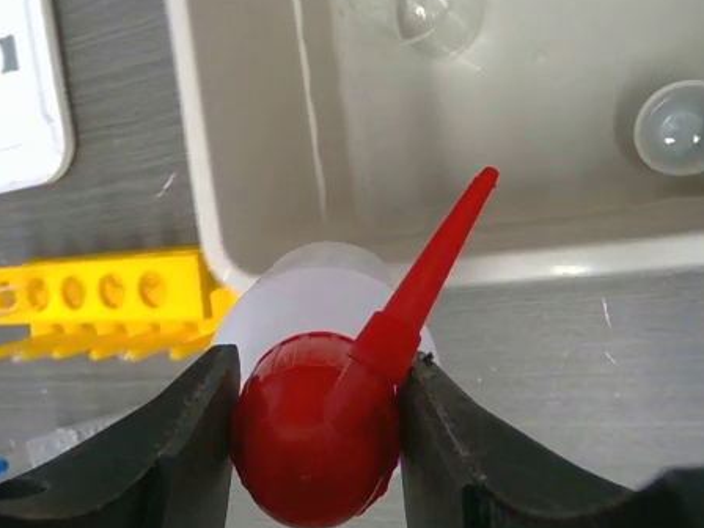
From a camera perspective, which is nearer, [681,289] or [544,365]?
[681,289]

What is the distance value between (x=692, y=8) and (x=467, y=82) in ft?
0.394

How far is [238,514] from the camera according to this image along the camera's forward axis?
0.508 meters

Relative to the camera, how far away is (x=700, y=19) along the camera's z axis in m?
0.355

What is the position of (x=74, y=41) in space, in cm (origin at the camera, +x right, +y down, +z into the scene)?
(-21.2, -16.9, 51.1)

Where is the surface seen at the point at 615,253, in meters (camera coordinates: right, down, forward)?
(0.095, -0.004, 0.248)

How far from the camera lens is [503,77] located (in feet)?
1.298

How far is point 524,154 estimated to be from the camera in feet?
1.299

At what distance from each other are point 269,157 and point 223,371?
0.246m

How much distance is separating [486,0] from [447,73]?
4.5cm

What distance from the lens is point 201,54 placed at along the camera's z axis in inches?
12.27

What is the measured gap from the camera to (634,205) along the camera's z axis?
37.5 cm

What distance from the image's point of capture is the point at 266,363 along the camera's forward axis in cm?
13.0

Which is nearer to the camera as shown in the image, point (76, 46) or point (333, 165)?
point (333, 165)

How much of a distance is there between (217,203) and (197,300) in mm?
94

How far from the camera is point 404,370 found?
0.427ft

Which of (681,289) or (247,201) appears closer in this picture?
(247,201)

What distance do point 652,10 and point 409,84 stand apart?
0.449 feet

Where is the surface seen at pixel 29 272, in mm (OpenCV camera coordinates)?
(-211, 6, 435)

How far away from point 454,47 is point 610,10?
8.6 cm

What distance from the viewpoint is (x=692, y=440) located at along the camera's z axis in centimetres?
38.3

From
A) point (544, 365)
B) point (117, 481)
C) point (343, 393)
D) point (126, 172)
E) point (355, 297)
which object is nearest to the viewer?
point (117, 481)

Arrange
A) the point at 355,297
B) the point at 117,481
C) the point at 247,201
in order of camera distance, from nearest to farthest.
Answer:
1. the point at 117,481
2. the point at 355,297
3. the point at 247,201
